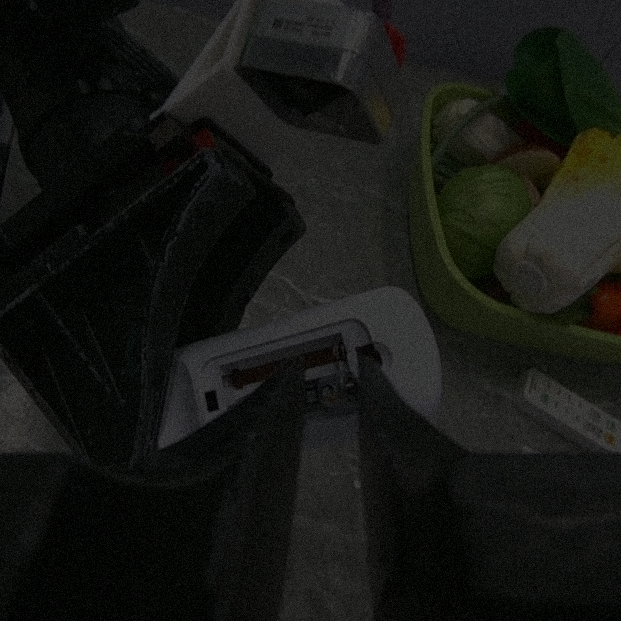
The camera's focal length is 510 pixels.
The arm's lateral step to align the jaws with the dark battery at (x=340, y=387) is 0.3 cm to the right.
